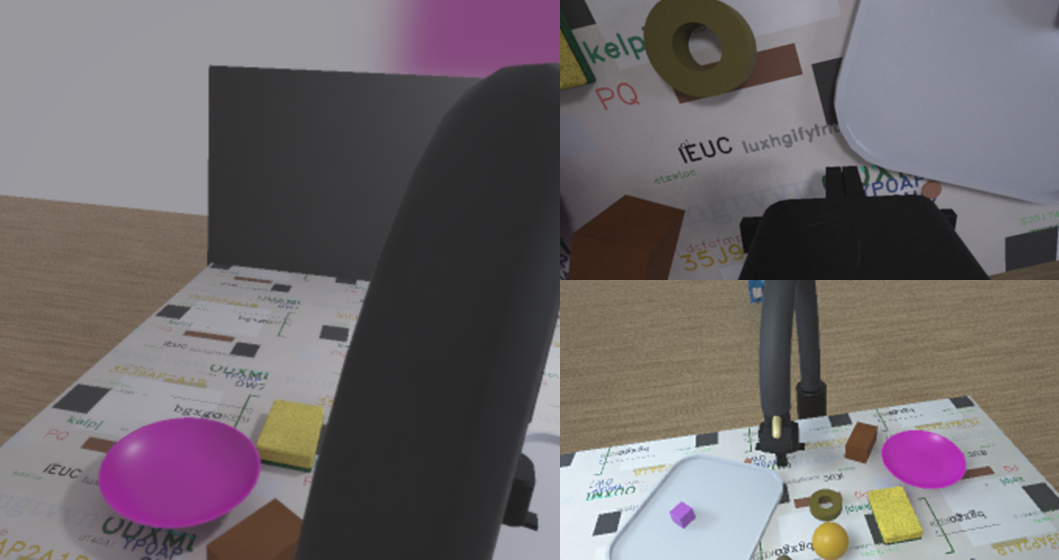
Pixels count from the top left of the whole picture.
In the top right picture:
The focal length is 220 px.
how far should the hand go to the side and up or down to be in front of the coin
right: 0.088 meters, down: 0.039 meters
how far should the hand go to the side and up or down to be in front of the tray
right: 0.118 meters, up: 0.091 meters
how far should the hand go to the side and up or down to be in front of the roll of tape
left: 0.113 meters, up: 0.089 meters
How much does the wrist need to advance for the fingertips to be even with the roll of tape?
roughly 0.012 meters
